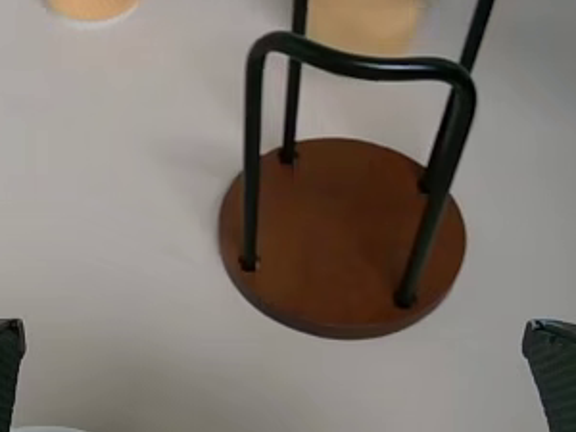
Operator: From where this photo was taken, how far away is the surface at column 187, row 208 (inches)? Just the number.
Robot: 13.4
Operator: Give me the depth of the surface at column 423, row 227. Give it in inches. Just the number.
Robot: 10.6
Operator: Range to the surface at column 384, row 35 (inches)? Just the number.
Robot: 14.9
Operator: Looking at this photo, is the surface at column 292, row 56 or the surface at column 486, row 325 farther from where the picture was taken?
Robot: surface at column 486, row 325
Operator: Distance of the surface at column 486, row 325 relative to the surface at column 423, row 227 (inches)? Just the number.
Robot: 2.6
